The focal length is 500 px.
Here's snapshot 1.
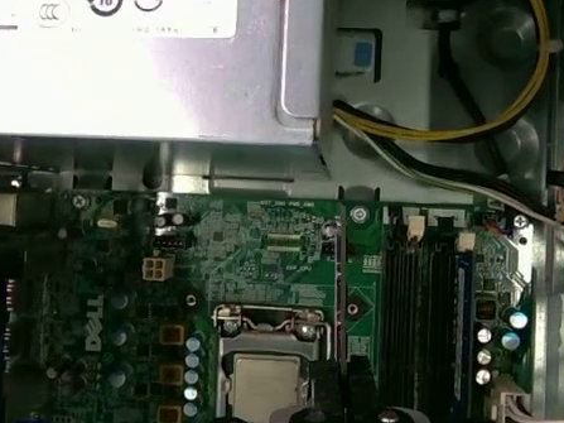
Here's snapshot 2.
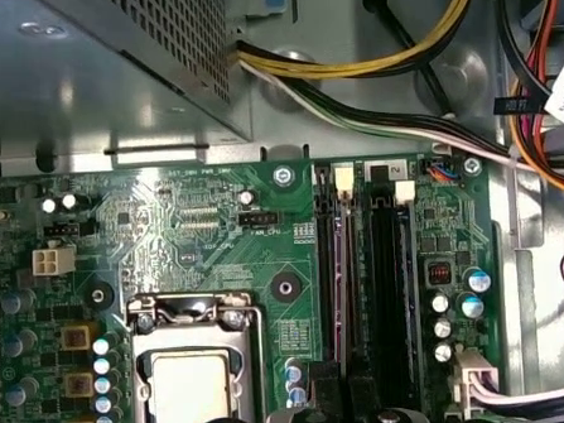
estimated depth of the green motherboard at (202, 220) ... 8 in
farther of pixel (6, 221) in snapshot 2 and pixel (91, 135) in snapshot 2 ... pixel (6, 221) in snapshot 2
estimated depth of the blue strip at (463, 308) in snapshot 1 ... 8 in
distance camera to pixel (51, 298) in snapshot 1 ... 10 in
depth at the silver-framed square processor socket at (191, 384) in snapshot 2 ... 8 in
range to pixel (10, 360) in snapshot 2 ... 8 in
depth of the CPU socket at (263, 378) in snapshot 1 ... 9 in
